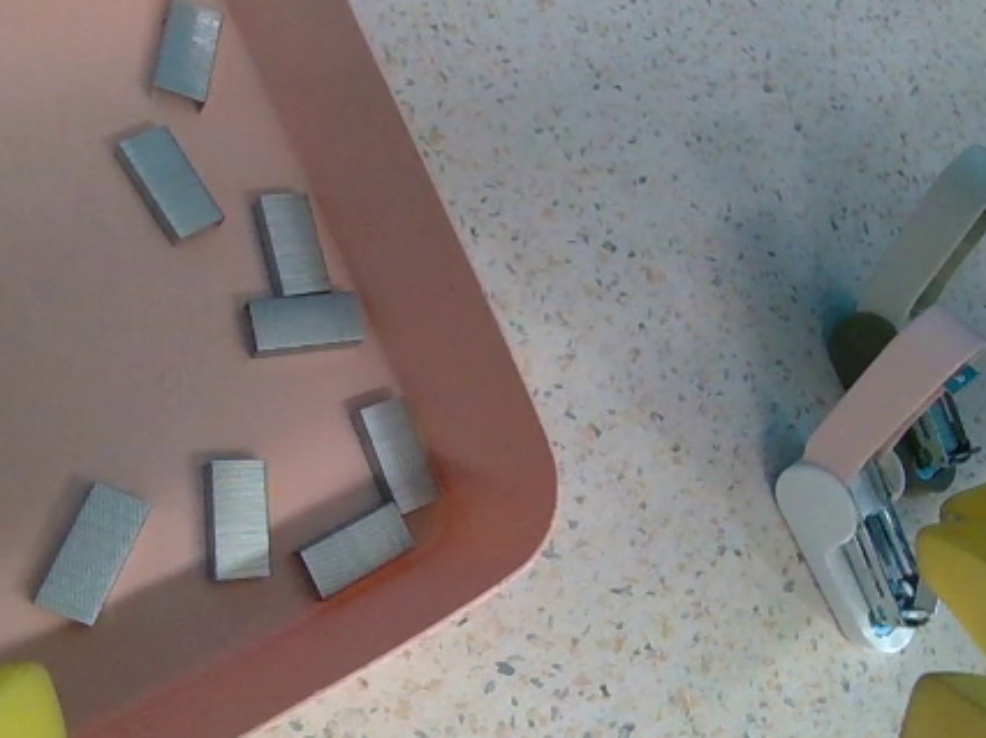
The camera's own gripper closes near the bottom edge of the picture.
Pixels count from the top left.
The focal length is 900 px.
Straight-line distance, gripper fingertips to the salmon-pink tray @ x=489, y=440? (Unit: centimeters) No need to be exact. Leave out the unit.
11

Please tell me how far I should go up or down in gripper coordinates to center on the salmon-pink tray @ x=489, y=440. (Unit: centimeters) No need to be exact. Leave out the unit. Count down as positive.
3

